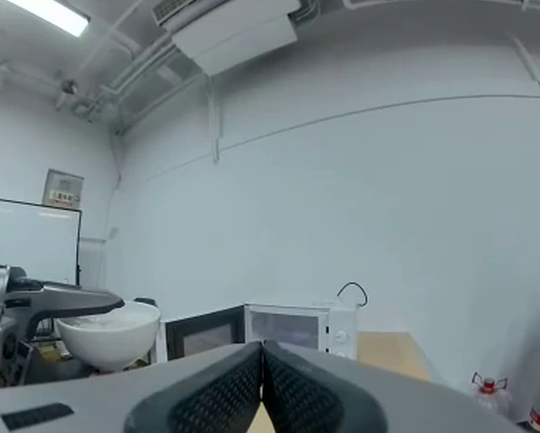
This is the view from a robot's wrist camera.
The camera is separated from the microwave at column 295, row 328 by 71.0 centimeters.
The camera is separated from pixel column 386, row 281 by 105.1 centimeters.
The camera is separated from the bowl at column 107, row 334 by 12.6 centimeters.
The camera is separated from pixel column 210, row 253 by 157.8 centimeters.
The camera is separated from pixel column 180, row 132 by 206.4 centimeters.
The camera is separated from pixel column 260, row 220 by 145.4 centimeters.
